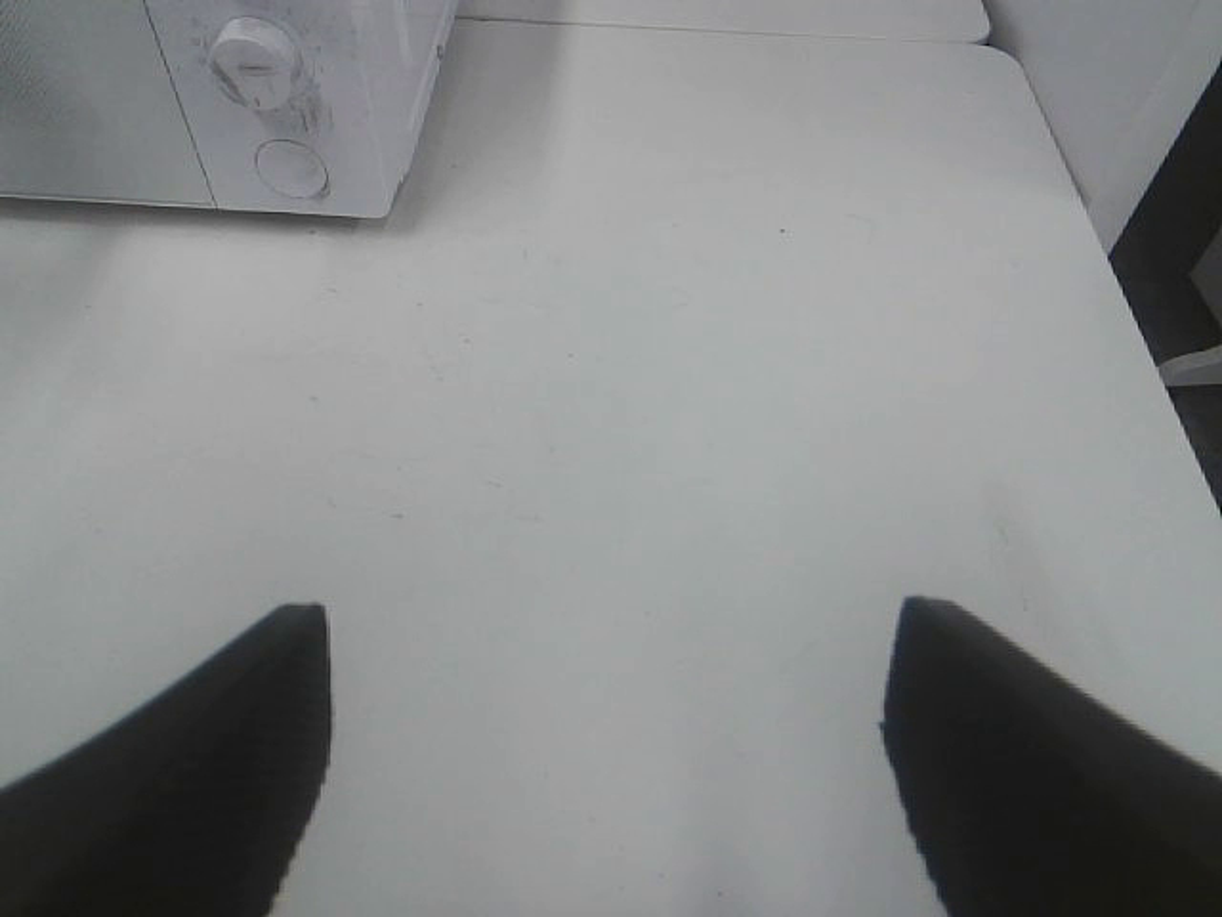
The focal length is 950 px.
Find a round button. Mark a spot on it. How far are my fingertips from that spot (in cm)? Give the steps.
Where the fingertips would meet: at (612, 669), depth ≈ 12.0 cm
Round button: at (291, 167), depth ≈ 49.1 cm
Forward = object depth - fingertip depth = 49.1 - 12.0 = 37.1 cm
Right of the fingertips ≈ -16.4 cm
Down from the fingertips ≈ -16.1 cm
Distance = sqrt(forward^2 + right^2 + down^2) = sqrt(37.1^2 + (-16.4)^2 + (-16.1)^2) = 43.6 cm
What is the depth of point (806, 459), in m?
0.442
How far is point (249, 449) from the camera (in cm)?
43.4
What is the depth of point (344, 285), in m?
0.504
